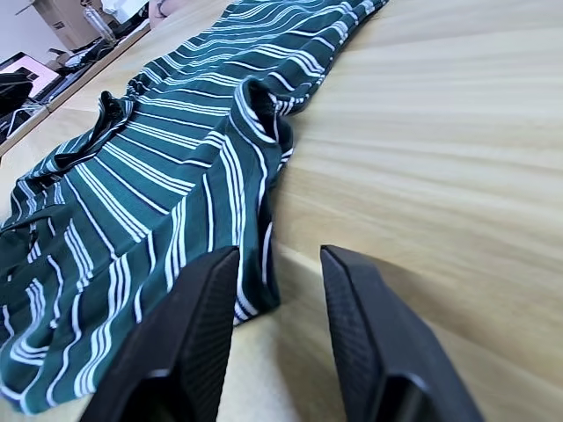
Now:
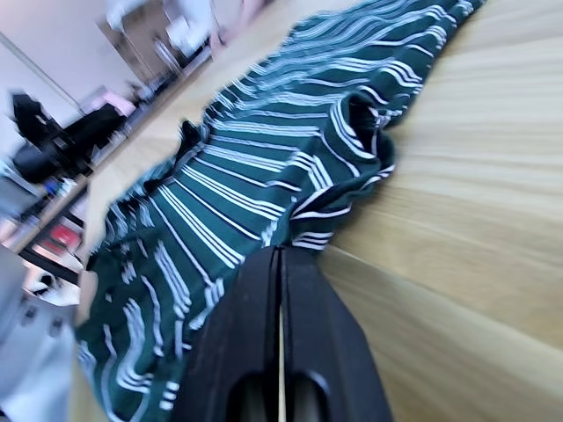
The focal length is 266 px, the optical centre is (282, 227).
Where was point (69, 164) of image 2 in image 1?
out of view
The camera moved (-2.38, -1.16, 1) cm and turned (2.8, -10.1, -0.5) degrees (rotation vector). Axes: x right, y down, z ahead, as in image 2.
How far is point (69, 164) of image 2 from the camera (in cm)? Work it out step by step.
Match in image 1: out of view, so can't triangulate
Depth ≈ 34.6 cm
